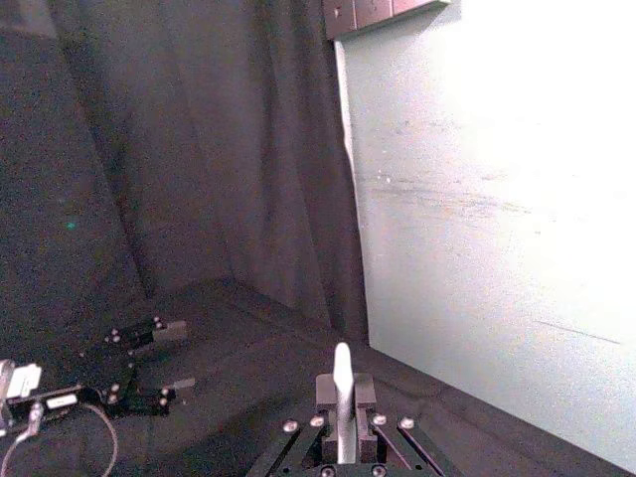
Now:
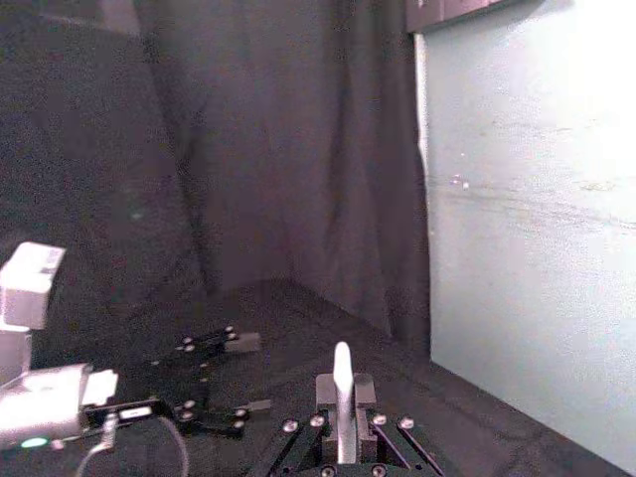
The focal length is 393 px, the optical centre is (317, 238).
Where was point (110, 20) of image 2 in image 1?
[27, 23]
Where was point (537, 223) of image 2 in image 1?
[449, 211]
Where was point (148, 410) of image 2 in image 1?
[74, 398]
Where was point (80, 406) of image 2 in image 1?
[4, 400]
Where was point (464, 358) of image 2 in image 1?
[398, 341]
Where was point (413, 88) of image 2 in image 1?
[336, 92]
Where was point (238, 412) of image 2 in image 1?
[163, 392]
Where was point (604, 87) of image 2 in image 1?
[492, 89]
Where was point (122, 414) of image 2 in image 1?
[48, 404]
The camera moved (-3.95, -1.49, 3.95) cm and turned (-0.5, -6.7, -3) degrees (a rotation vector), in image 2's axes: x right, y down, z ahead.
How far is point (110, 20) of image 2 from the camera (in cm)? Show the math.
Match in image 1: (27, 23)
Lens distortion: small
Corrected for the turn = (27, 23) rotated by (0.5, 6.7, 3) degrees = (102, 22)
Shift in x = 102 - 110 = -8 px, too small to triangulate
Depth by eye ≈ 61.0 cm
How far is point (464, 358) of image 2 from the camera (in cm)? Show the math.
Match in image 1: (398, 341)
Lens distortion: small
Corrected for the turn = (398, 341) rotated by (0.5, 6.7, 3) degrees = (441, 346)
Shift in x = 441 - 464 = -23 px
Pixels from centre = 441 - 317 = 124 px
Depth = (focal length × move right - pixels from centre × move ahead) / shift = (393 × (-3.95) - 124 × 3.95) / (-23) = (-1552.35 - 489.8) / (-23) = -2042.15 / (-23) = 88.8 cm
